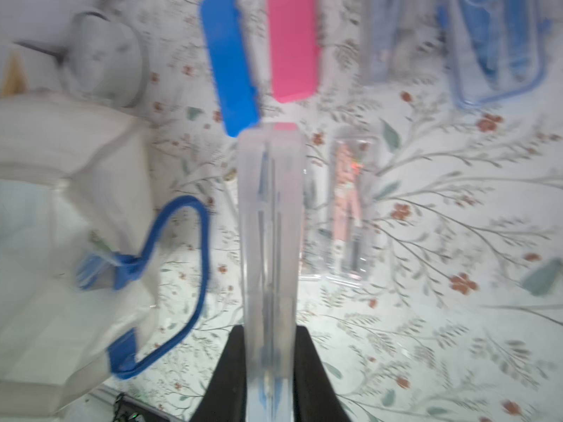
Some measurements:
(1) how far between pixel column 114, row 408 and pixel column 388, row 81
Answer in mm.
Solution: 815
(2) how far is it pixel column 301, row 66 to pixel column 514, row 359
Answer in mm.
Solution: 311
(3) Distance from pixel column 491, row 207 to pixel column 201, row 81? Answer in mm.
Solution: 343
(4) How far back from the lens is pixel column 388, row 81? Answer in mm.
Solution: 219
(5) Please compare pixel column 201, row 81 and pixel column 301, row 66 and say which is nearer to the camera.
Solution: pixel column 301, row 66
